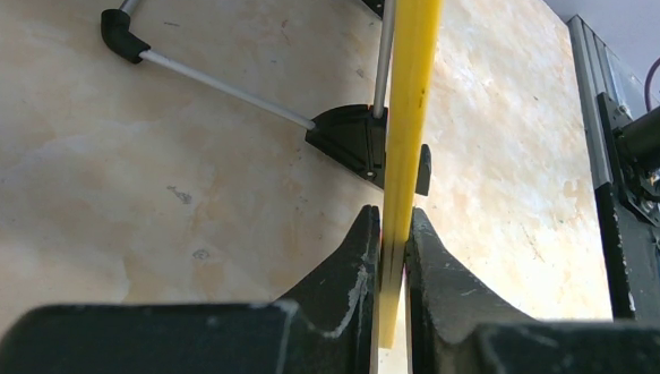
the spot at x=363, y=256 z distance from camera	4.6 in.
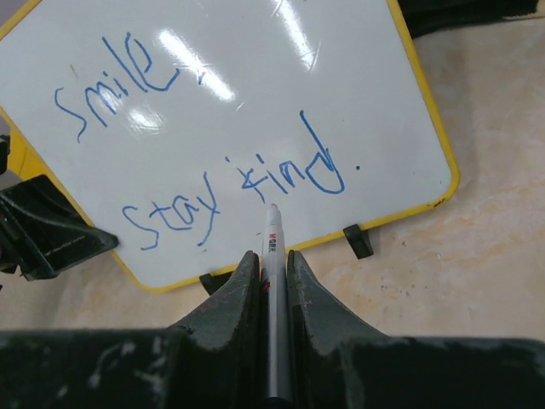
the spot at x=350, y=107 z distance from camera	10.3 in.
